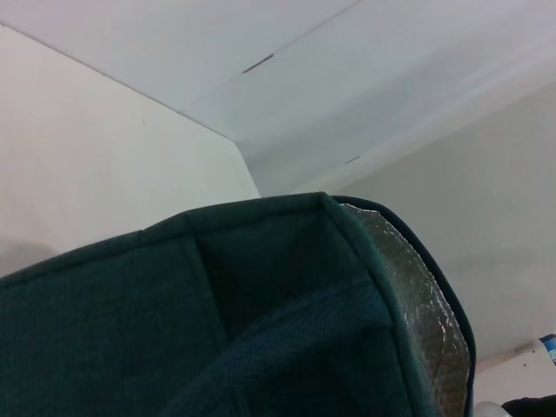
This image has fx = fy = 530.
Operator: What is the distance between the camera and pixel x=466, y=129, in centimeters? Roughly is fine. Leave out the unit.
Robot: 146
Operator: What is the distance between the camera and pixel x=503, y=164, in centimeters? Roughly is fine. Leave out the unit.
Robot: 146
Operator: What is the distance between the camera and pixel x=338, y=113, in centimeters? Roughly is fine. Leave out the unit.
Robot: 93
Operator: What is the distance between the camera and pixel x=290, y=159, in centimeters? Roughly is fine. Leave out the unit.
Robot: 108
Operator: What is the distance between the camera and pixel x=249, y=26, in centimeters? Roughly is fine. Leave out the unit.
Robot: 55
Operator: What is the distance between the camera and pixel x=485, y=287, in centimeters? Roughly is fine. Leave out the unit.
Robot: 150
